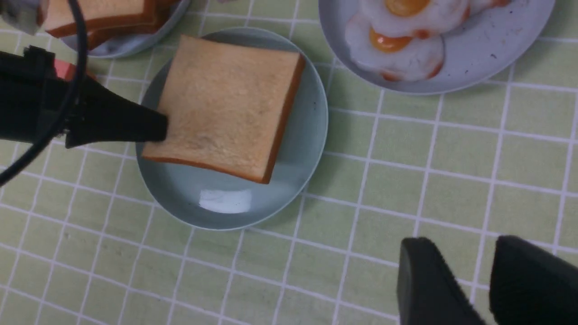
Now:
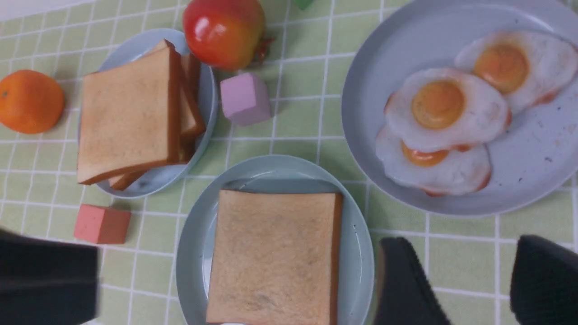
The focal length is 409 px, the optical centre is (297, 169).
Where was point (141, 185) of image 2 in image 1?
[109, 50]
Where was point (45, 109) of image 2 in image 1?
out of view
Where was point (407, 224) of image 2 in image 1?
[362, 105]
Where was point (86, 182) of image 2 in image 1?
[54, 32]
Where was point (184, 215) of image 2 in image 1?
[149, 81]
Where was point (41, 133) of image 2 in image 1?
out of view
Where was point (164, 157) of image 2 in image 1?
[139, 11]
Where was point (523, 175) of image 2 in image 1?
[470, 68]
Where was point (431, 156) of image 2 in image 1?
[394, 44]
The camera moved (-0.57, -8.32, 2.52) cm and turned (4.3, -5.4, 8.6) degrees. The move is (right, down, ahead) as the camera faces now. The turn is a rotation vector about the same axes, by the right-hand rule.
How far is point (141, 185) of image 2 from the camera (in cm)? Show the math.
In image 1: (109, 50)
Lens distortion: small
Without the rotation = (109, 50) rotated by (-4.3, 5.4, -8.6) degrees = (144, 111)
Shift in y = 111 − 185 = -74 px
Pixels from centre = 111 − 169 = -58 px
Depth = (focal length × move down − pixels from centre × move ahead) ÷ shift = (409 × (-8.32) − (-58) × 2.52) ÷ (-74) = (-3402.88 − (-146.16)) ÷ (-74) = -3256.72 ÷ (-74) = 44.0 cm
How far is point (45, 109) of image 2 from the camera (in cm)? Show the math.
In image 1: out of view, so can't triangulate
Depth ≈ 49.1 cm
